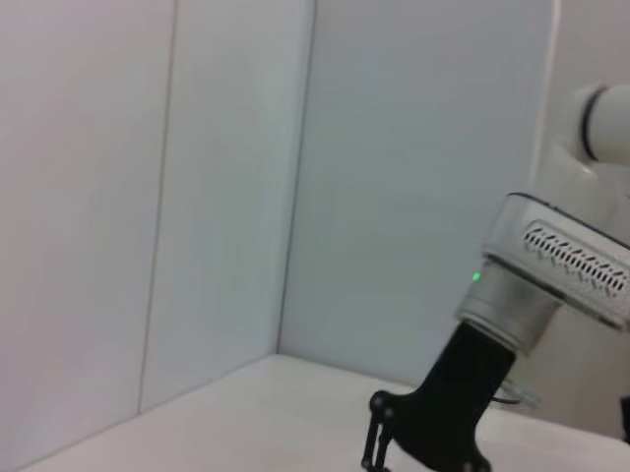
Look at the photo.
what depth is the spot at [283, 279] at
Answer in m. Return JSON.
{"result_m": 1.084}

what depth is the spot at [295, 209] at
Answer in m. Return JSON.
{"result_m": 1.065}

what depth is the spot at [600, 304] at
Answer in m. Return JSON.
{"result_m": 0.480}

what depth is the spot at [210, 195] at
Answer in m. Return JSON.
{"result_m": 0.811}

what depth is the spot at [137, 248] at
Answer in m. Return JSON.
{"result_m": 0.690}

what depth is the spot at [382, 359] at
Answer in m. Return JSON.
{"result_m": 1.032}

